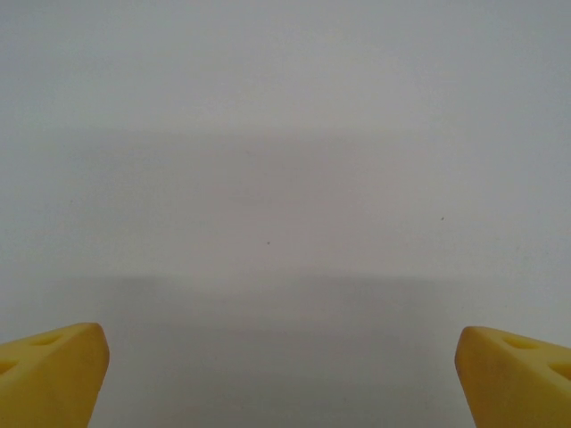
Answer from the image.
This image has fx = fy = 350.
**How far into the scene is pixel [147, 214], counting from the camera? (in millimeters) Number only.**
166

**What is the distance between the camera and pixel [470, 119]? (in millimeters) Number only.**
198

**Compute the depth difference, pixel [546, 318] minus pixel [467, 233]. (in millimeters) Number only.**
-22

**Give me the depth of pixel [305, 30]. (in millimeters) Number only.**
252

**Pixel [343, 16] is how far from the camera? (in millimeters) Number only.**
262

